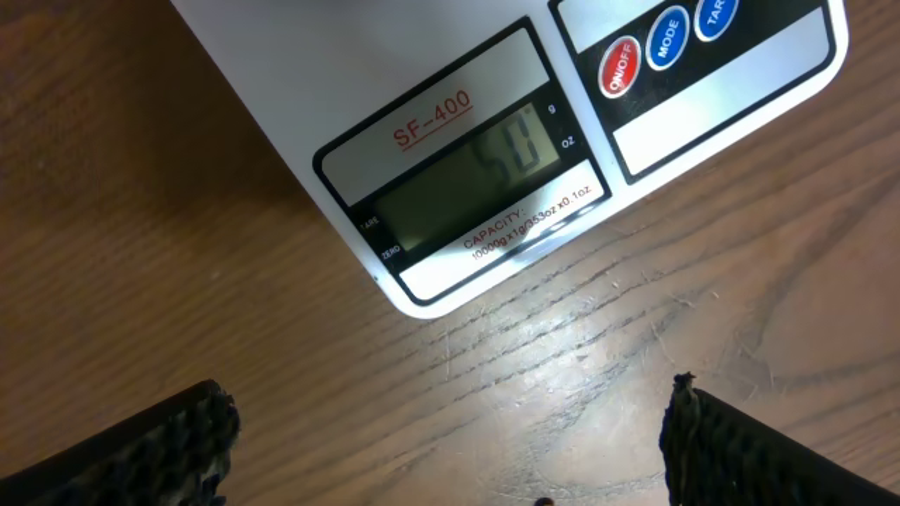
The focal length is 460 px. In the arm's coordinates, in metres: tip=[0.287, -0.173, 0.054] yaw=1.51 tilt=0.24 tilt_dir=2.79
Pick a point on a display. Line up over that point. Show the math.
Display: at (452, 194)
Spot straight below the gripper: (438, 323)
Gap right in the picture ≈ 0.003 m
Gap up in the picture ≈ 0.041 m
Picture right, in the arm's axes = (cos(yaw), sin(yaw)) = (cos(1.51), sin(1.51)) = (0.061, 0.998)
Picture up, in the arm's axes = (-sin(yaw), cos(yaw)) = (-0.998, 0.061)
Move = gap right × picture right + gap up × picture up = 0.003 × (0.061, 0.998) + 0.041 × (-0.998, 0.061) = (-0.041, 0.005) m
Goal = tip + move = (0.287, -0.173) + (-0.041, 0.005) = (0.246, -0.168) m
Length of the move = √((-0.041)² + 0.005²) = 0.041 m
Already lined up (within 0.02 m)? 0.041 ≥ 0.02, so no
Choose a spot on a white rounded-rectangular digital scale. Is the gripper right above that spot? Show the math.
White rounded-rectangular digital scale: at (476, 121)
Spot straight below the gripper: (438, 323)
Gap right in the picture ≈ 0.010 m
Gap up in the picture ≈ 0.062 m
Picture right, in the arm's axes = (cos(yaw), sin(yaw)) = (cos(1.51), sin(1.51)) = (0.061, 0.998)
Picture up, in the arm's axes = (-sin(yaw), cos(yaw)) = (-0.998, 0.061)
Move = gap right × picture right + gap up × picture up = 0.010 × (0.061, 0.998) + 0.062 × (-0.998, 0.061) = (-0.061, 0.014) m
Goal = tip + move = (0.287, -0.173) + (-0.061, 0.014) = (0.226, -0.159) m
Length of the move = √((-0.061)² + 0.014²) = 0.063 m
Lined up (within 0.02 m)? 0.063 ≥ 0.02, so no
